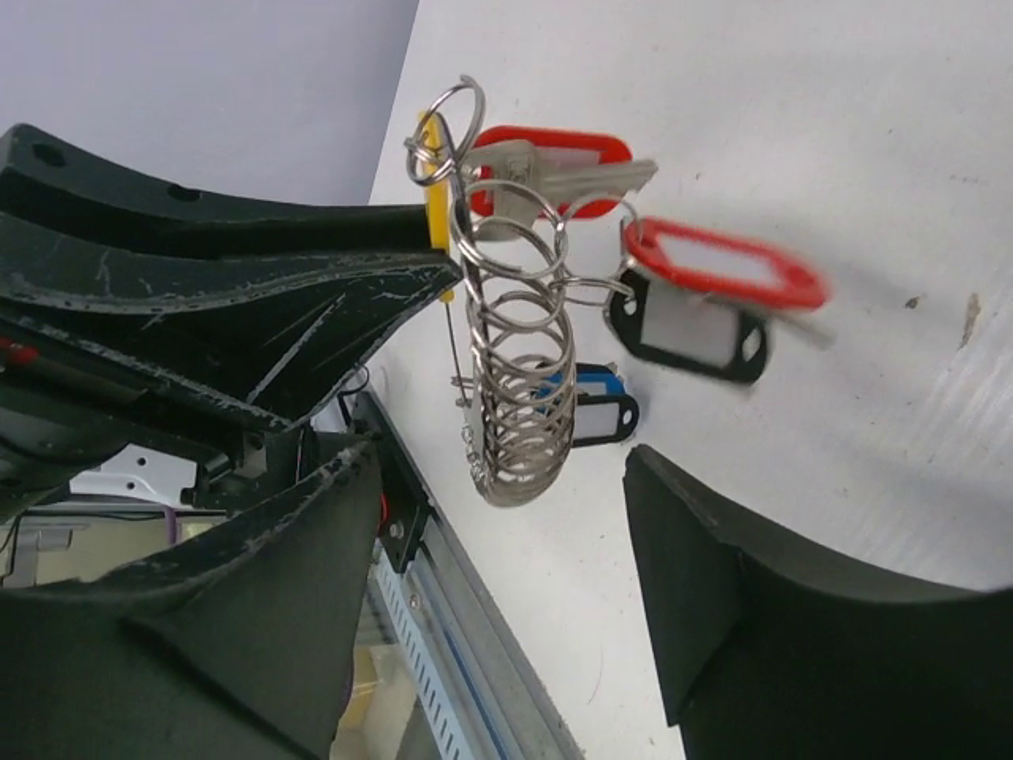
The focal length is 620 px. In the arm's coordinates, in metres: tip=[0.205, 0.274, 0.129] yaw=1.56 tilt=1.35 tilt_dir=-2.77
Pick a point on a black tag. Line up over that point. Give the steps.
Black tag: pixel (667, 325)
Spot straight below the gripper: (502, 457)
Offset right in the picture ~ -0.011 m (measured parallel to the ground, though from here the point appears right of the landing spot)
Offset up in the picture ~ 0.050 m
Picture right, in the arm's axes = (cos(yaw), sin(yaw)) = (cos(1.56), sin(1.56)) = (0.011, 1.000)
Picture up, in the arm's axes = (-sin(yaw), cos(yaw)) = (-1.000, 0.011)
Move = offset right * picture right + offset up * picture up = -0.011 * (0.011, 1.000) + 0.050 * (-1.000, 0.011) = (-0.050, -0.010) m
Target = tip + move = (0.205, 0.274) + (-0.050, -0.010) = (0.155, 0.264) m
Length of the move = sqrt((-0.050)**2 + (-0.010)**2) = 0.051 m
Lined up to begin with (within 0.02 m)? 0.051 >= 0.02, so no
